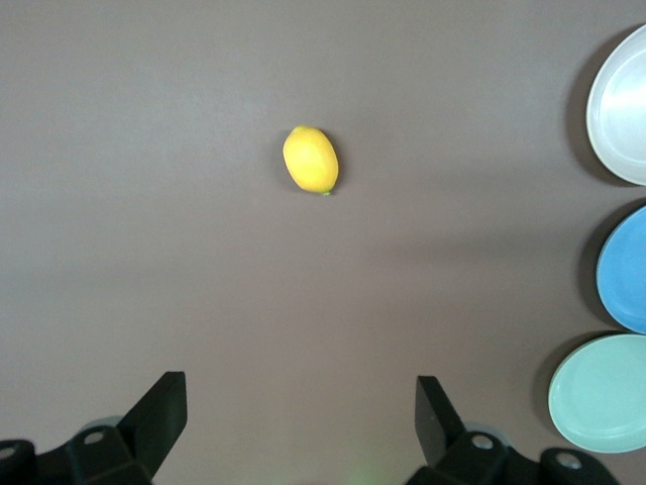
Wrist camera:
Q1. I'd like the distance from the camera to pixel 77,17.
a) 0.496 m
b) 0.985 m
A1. a)

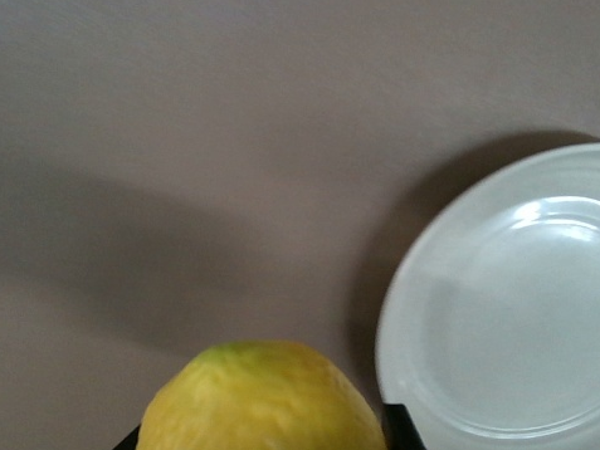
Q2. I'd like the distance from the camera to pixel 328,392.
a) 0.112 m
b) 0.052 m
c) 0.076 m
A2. a)

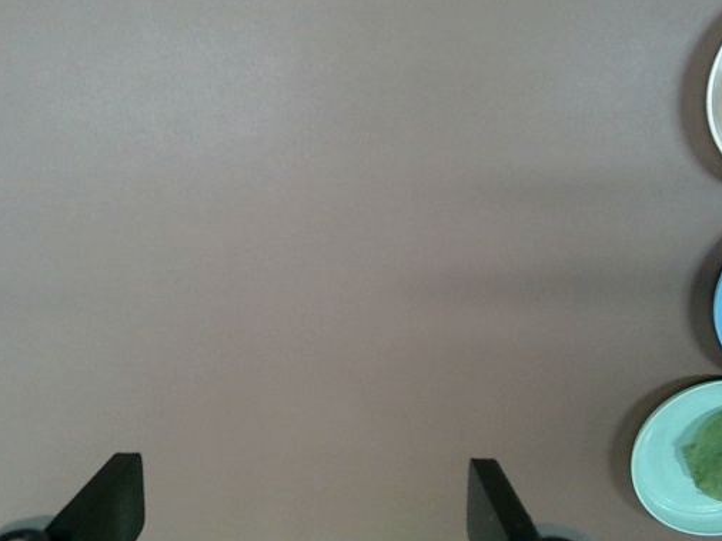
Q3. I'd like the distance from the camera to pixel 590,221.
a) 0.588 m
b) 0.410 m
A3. a)

